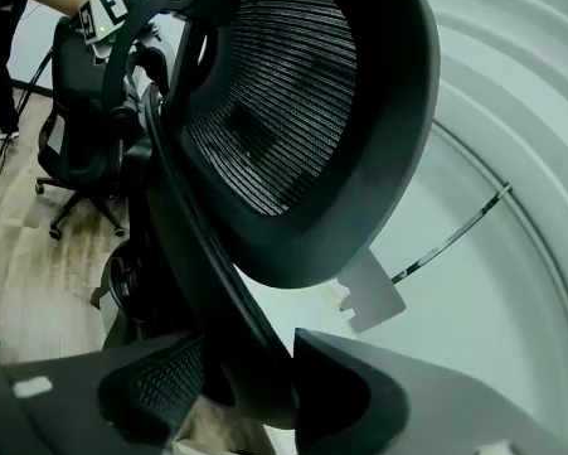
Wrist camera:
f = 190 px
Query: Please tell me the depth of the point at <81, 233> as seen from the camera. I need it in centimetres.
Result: 71.7
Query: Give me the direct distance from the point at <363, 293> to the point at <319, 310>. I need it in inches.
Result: 8.3
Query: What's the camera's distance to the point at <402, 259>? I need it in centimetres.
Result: 91.8
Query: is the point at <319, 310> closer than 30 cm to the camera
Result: Nope
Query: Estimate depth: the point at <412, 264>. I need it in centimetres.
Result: 88.6
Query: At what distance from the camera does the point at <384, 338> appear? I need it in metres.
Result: 0.874
